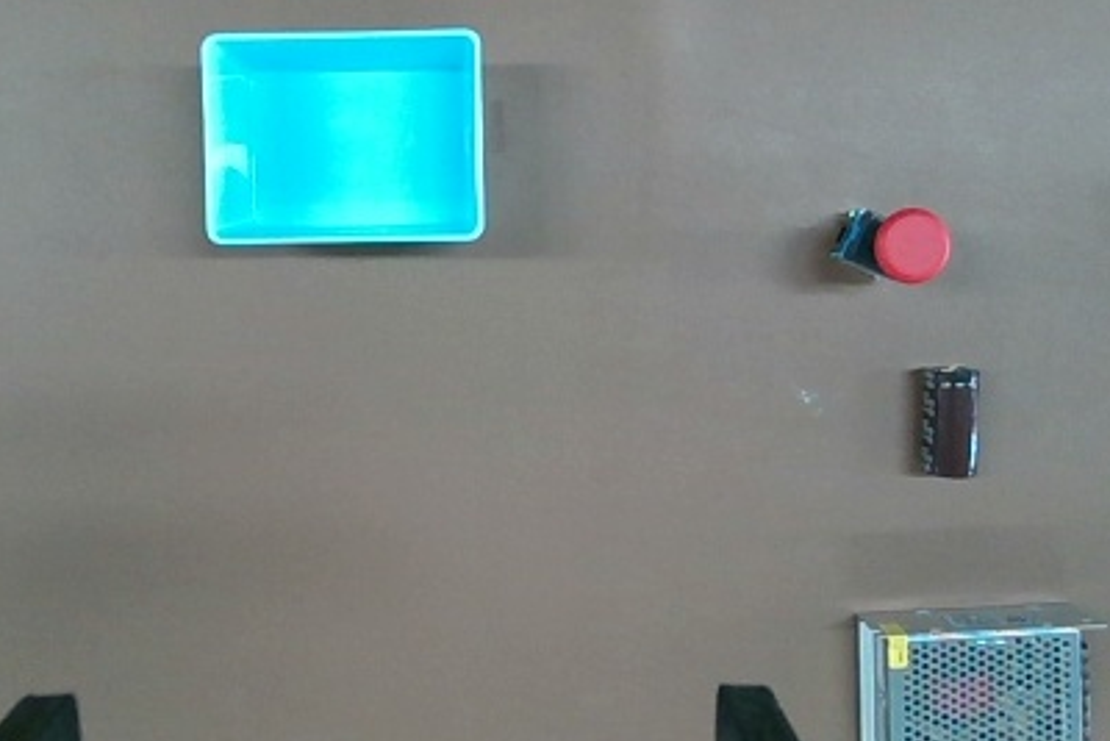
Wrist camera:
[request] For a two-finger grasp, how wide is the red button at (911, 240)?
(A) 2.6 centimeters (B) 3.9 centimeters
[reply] (B) 3.9 centimeters
